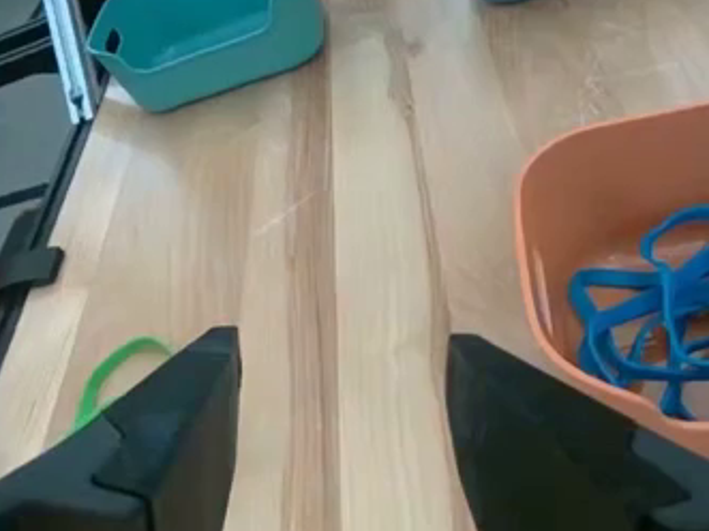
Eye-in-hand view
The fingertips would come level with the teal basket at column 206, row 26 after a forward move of 0.440 meters.
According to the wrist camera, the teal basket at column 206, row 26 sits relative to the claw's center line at 0.021 meters up.
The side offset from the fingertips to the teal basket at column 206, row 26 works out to 0.068 meters to the left.
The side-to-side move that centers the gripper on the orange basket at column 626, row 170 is 0.107 meters to the right.
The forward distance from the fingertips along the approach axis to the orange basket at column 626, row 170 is 0.135 meters.
